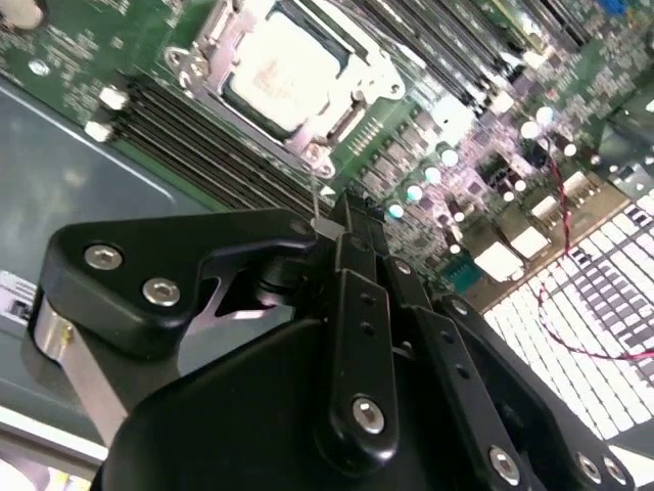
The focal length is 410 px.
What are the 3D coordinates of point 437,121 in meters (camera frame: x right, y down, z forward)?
(0.058, -0.063, 0.209)

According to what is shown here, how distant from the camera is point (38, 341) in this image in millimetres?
77

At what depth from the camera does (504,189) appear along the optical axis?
21.9cm

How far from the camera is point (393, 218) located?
0.233 meters

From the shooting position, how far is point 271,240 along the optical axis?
10.2cm

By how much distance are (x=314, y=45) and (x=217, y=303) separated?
0.138 metres

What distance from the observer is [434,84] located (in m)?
0.200

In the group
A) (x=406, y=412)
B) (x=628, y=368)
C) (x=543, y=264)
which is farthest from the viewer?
(x=543, y=264)

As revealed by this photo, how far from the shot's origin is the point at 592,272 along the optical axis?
19.0 cm

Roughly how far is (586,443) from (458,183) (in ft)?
0.543

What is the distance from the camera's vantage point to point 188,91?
20.2 centimetres

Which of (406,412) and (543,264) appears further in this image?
(543,264)

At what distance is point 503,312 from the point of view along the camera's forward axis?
22.1 cm

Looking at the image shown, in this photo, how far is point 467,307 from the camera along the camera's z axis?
120mm

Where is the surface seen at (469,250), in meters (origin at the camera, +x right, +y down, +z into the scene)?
(0.083, 0.004, 0.234)

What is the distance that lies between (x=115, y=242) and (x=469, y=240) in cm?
20.6

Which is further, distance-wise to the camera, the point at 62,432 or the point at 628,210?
the point at 628,210

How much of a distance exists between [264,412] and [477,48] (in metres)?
0.189

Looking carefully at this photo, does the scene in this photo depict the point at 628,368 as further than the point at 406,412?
Yes

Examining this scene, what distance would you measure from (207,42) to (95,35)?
56 millimetres

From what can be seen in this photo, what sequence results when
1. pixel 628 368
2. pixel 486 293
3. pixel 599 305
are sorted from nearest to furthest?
pixel 628 368
pixel 599 305
pixel 486 293

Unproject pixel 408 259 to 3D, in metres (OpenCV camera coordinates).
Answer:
(0.053, 0.010, 0.258)

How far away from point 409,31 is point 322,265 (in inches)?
5.23
